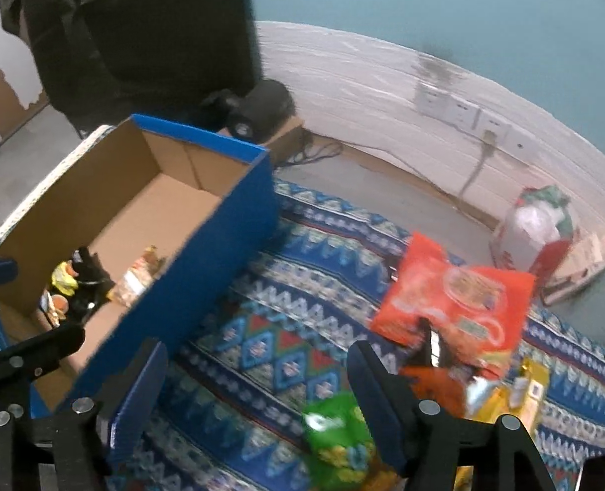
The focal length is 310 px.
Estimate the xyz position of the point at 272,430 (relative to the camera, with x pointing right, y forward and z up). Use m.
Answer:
(-0.021, 0.229, -0.158)

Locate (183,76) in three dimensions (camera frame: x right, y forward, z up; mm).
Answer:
(-293, 676, 454)

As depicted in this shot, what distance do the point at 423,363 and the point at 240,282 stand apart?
0.669 feet

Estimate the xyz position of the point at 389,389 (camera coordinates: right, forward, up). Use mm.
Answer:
(27, 82, -42)

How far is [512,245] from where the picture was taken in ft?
1.946

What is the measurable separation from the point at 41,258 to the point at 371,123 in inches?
34.28

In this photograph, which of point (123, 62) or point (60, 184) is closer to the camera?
point (60, 184)

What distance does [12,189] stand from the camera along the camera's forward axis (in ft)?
3.460

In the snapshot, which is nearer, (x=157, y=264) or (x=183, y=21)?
(x=157, y=264)

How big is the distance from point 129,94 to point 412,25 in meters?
0.689

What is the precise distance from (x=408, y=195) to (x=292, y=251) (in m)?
0.670

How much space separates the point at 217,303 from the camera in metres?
0.310

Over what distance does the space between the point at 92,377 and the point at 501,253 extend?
2.687 feet

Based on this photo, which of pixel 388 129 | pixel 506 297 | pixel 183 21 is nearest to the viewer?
pixel 506 297

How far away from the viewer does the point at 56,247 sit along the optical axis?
30.3 cm

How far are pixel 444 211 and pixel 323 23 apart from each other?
0.633 meters

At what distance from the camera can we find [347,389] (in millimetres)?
259

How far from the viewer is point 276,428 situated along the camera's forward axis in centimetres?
23.0

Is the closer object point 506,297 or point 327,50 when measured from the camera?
point 506,297

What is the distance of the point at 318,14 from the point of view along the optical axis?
65.3cm

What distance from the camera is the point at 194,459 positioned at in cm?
20.7

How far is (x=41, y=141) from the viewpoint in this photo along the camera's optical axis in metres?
1.293

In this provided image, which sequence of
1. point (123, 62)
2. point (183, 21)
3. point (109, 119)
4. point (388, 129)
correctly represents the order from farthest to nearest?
point (388, 129) > point (109, 119) > point (183, 21) > point (123, 62)
